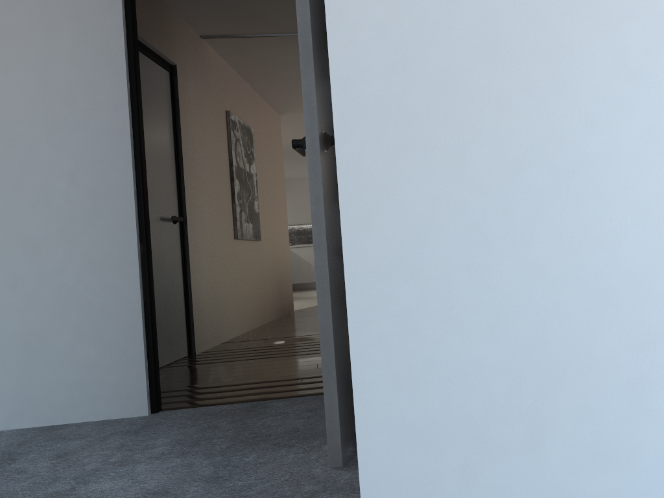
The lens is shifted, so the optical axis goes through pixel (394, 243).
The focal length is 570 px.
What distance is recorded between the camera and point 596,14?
3.44 feet

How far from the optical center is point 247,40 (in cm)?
480

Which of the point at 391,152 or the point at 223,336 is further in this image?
the point at 223,336

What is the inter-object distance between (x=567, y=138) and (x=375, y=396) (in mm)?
592

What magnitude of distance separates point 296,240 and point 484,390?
41.2 ft

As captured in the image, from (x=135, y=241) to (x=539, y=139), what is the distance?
77.2 inches

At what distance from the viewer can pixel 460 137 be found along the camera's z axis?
105 cm

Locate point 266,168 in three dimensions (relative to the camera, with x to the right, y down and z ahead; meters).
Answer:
(-1.44, -0.84, 6.40)

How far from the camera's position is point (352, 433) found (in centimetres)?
187

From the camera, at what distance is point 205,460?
1.80 metres

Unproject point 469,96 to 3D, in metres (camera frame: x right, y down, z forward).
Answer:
(0.14, -0.27, 1.06)

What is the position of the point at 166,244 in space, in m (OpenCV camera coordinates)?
(-1.54, 0.01, 3.84)

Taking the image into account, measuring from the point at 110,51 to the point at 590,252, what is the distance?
7.46ft

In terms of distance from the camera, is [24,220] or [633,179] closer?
[633,179]

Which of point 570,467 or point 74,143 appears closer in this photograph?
point 570,467

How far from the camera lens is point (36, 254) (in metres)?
2.39

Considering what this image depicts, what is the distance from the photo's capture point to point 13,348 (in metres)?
2.37

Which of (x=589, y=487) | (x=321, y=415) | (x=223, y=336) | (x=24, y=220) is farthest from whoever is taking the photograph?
(x=223, y=336)

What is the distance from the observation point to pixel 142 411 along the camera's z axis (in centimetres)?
242

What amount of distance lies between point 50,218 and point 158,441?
1.08 meters

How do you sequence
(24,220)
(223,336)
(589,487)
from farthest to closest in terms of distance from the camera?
1. (223,336)
2. (24,220)
3. (589,487)

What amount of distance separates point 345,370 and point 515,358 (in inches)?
34.9

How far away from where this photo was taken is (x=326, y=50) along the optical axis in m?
1.94
